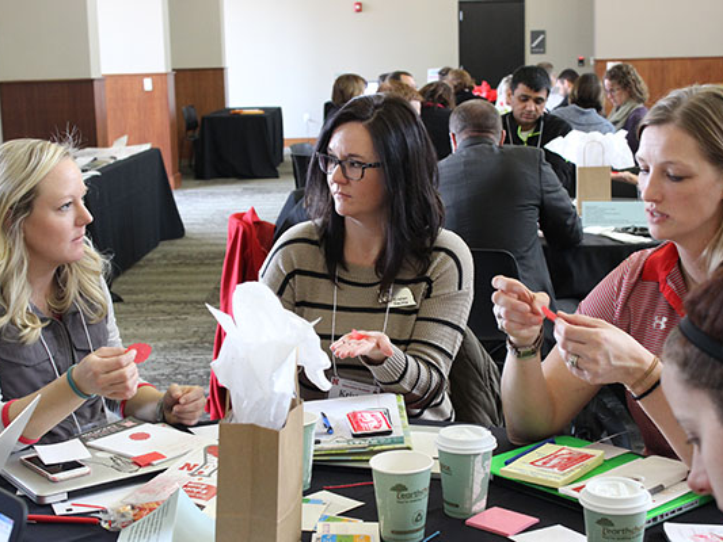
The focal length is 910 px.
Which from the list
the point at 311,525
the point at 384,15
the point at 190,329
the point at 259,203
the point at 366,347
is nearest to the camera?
the point at 311,525

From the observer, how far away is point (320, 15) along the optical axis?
15106 millimetres

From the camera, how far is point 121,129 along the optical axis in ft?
32.9

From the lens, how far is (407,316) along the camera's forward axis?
2.27 meters

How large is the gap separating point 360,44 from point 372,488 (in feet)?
46.7

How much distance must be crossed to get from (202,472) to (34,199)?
0.82 m

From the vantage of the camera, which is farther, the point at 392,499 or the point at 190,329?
the point at 190,329

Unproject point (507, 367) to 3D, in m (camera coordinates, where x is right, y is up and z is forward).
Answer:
(0.29, -0.19, 1.81)

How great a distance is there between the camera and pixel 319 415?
5.82 ft

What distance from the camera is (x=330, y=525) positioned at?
1376mm

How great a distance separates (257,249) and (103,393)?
4.79ft

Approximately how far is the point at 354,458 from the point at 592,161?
9.72ft

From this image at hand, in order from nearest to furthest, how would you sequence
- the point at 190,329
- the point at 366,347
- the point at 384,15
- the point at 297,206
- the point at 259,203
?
the point at 366,347, the point at 297,206, the point at 190,329, the point at 259,203, the point at 384,15

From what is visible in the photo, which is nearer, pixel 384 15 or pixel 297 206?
pixel 297 206

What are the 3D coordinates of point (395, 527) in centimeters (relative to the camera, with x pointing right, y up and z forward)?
(5, -37, 133)

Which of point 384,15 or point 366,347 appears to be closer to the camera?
point 366,347

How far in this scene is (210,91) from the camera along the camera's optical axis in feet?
43.0

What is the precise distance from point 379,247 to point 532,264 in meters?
1.47

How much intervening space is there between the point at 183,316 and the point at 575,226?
2705 mm

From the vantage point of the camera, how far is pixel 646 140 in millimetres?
1929

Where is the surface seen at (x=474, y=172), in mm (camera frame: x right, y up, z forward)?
(456, 399, 3700)

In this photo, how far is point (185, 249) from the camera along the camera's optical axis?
24.9 feet

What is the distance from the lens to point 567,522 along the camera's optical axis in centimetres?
141
